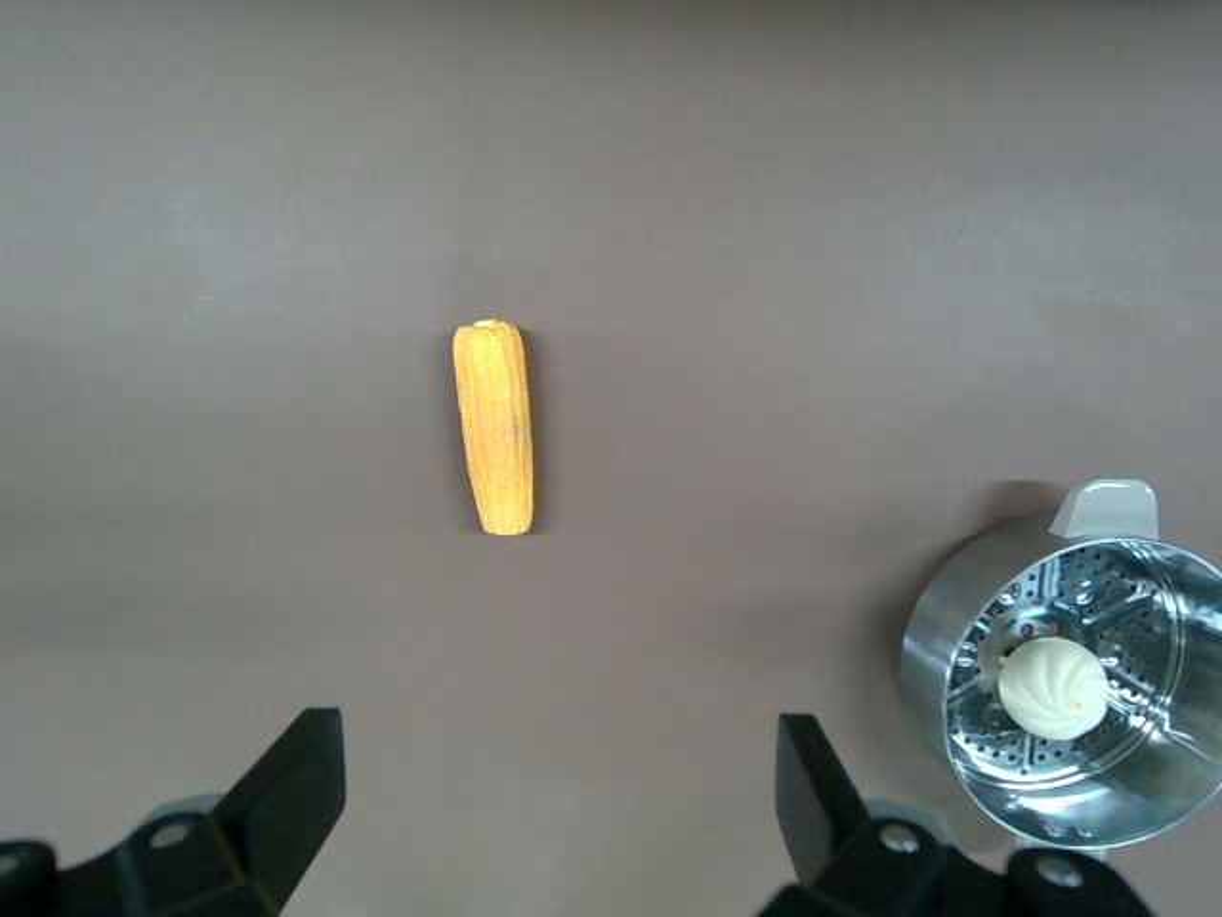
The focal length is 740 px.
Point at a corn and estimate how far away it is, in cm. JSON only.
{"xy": [489, 354], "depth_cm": 50.9}
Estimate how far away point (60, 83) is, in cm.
51.6
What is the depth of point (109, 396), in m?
0.55
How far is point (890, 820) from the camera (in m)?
0.11
